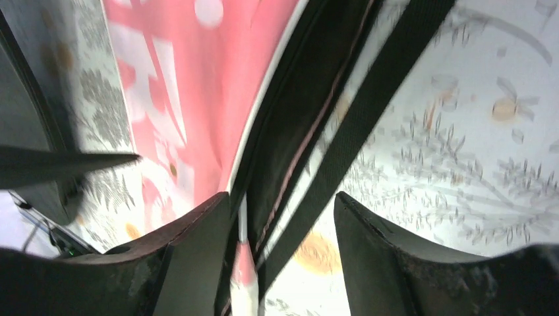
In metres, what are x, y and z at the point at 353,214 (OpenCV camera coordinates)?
(0.027, 0.020, 0.108)

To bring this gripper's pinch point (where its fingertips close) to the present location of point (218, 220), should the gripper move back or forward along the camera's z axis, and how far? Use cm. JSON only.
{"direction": "back", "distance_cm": 2.6}

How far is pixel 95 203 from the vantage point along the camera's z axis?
43.0 centimetres

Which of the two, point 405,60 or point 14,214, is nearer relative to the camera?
point 405,60

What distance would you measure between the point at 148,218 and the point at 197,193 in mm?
124

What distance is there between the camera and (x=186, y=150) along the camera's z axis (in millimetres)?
209

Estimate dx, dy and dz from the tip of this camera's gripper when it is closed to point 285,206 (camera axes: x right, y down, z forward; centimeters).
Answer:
(0.4, 1.8, 7.8)

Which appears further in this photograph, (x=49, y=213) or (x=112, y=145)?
(x=49, y=213)

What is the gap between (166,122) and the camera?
0.211 m

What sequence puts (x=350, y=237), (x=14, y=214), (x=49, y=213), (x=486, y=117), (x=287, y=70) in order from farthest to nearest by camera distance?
(x=14, y=214)
(x=49, y=213)
(x=287, y=70)
(x=486, y=117)
(x=350, y=237)

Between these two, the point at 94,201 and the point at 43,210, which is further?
the point at 43,210

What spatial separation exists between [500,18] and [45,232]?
2.777 ft

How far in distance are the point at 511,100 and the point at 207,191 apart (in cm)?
18.7

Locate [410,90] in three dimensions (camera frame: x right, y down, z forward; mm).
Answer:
(67, -37, 148)

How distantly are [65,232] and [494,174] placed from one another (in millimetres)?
713

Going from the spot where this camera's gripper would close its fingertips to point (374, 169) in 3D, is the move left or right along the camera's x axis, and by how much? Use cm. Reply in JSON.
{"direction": "right", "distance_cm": 5.8}

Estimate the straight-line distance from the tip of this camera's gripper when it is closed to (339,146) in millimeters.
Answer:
57

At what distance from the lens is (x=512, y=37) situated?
0.120 meters

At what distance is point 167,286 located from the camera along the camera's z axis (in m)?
0.071

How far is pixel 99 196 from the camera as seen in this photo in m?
0.411

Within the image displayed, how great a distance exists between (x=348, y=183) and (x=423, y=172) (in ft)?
0.154

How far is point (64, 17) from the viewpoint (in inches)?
11.03

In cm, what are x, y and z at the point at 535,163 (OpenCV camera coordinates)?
(12.0, 0.1, 13.3)

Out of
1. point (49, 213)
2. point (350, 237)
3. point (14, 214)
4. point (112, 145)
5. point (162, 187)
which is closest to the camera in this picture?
point (350, 237)

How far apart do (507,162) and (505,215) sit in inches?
1.19

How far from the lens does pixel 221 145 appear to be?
0.184 m

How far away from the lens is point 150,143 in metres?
0.244
